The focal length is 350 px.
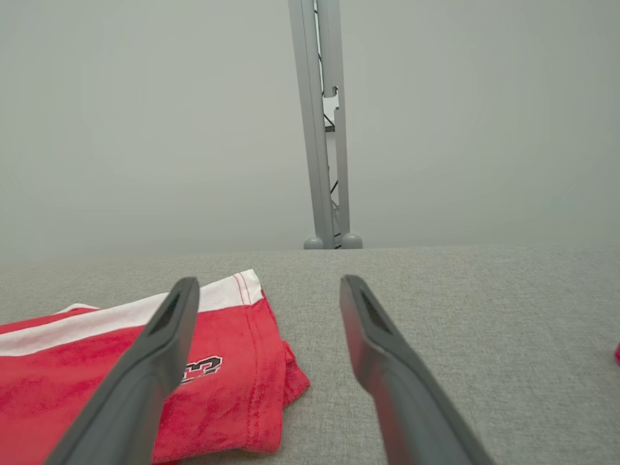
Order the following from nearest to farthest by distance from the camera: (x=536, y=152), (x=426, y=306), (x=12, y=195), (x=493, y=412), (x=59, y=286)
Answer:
(x=493, y=412) < (x=426, y=306) < (x=59, y=286) < (x=536, y=152) < (x=12, y=195)

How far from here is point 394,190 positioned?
2.141 ft

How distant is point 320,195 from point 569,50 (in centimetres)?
41.0

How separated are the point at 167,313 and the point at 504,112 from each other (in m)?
0.62

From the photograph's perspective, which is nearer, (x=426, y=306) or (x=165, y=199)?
(x=426, y=306)

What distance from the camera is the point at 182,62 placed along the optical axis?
1.943 ft

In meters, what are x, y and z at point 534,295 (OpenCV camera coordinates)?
(0.169, 0.048, 0.283)

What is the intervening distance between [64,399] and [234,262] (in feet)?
0.74

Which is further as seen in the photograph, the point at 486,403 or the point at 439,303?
the point at 439,303

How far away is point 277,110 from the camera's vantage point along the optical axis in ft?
2.02

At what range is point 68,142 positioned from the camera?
672 mm

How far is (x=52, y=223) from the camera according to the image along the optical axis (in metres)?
0.76

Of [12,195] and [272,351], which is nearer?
[272,351]

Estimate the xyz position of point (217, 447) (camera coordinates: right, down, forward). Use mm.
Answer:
(-46, 109, 166)

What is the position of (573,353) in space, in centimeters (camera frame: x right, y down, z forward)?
(15.9, 7.4, 22.4)

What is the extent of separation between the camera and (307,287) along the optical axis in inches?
12.60

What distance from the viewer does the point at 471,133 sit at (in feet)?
1.96

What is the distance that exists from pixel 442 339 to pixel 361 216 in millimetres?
452

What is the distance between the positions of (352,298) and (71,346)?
22.8 centimetres

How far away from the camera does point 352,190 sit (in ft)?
2.18

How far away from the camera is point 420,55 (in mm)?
561

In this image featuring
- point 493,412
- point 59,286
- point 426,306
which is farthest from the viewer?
point 59,286

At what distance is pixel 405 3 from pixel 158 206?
0.56 meters
